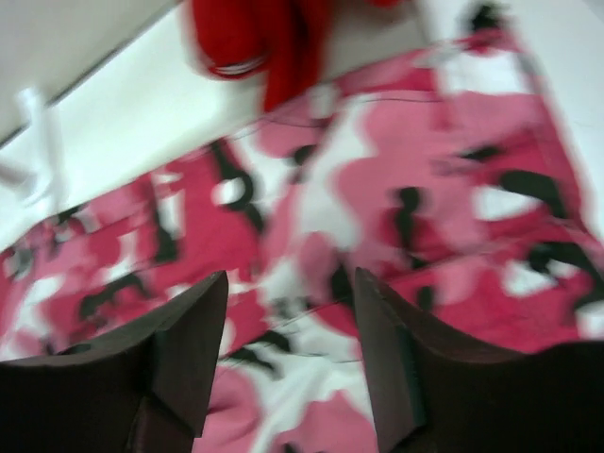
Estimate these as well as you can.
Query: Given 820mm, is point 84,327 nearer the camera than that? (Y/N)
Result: Y.
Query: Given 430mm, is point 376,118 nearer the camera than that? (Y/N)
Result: Y.
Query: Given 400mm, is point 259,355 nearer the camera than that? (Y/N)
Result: Y.
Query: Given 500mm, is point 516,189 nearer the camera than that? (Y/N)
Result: Y.
